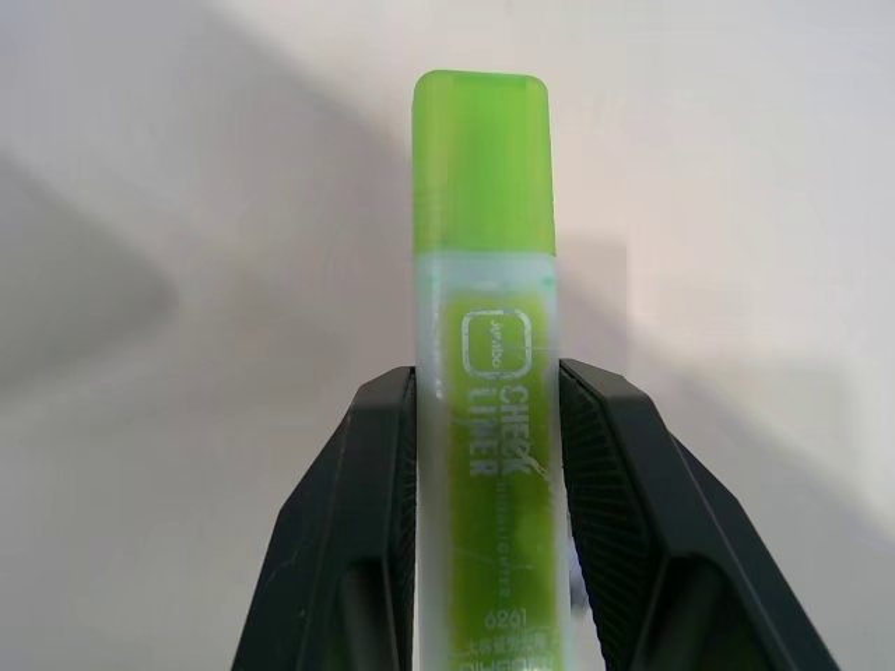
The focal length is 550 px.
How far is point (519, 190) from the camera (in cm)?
9.4
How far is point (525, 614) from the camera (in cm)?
8.5
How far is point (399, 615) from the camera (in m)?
0.062
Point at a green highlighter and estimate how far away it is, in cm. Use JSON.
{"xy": [492, 537], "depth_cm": 8.5}
